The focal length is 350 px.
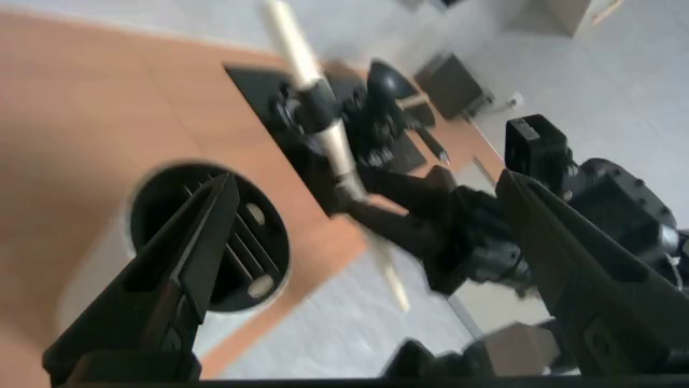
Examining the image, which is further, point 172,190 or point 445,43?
point 445,43

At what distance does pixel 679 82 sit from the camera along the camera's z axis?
159.4cm

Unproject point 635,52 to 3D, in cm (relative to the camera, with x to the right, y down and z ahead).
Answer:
(140.2, -69.9, 163.8)

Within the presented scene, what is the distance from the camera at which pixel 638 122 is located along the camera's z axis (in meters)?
1.70

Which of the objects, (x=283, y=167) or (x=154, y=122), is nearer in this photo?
(x=154, y=122)

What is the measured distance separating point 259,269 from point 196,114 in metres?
0.44

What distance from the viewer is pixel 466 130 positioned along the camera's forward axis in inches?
72.41

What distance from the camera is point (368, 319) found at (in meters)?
1.85

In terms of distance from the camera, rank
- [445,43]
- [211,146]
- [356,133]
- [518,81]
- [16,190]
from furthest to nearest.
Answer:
[518,81], [445,43], [356,133], [211,146], [16,190]

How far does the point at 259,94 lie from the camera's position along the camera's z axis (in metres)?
0.80

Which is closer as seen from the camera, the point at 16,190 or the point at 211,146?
the point at 16,190

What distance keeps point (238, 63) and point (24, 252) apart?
23.91 inches

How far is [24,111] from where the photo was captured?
41.2 cm

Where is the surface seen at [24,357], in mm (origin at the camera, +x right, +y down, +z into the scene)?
(-277, 138, 300)

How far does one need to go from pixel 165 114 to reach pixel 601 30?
2029mm

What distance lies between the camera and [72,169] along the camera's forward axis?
0.41 m

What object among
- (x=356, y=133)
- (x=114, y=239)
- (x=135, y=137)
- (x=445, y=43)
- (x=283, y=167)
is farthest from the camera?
(x=445, y=43)

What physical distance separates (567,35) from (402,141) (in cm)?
128.9

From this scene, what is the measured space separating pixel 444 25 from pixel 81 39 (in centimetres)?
129.0

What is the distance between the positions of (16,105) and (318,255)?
0.47 metres

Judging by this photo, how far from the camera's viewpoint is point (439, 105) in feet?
5.62

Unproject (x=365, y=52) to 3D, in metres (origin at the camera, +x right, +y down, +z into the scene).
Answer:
(0.081, -0.515, 1.226)

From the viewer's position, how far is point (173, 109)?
0.59m
